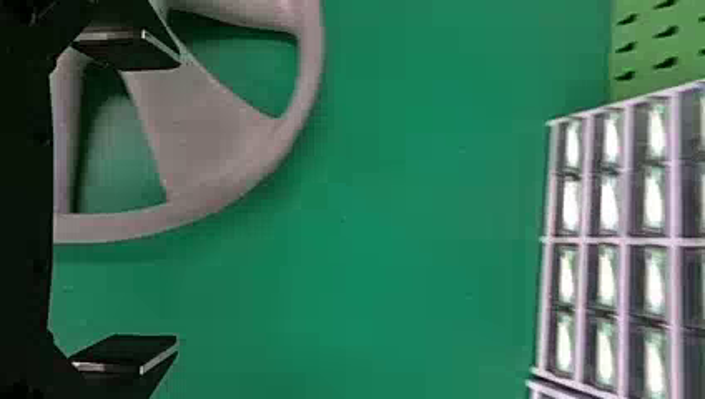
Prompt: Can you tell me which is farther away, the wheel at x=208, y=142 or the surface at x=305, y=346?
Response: the surface at x=305, y=346

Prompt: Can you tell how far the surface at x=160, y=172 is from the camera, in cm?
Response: 23.9 centimetres

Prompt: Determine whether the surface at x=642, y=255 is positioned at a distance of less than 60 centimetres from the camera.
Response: yep

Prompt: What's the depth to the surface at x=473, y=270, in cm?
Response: 39.3 centimetres

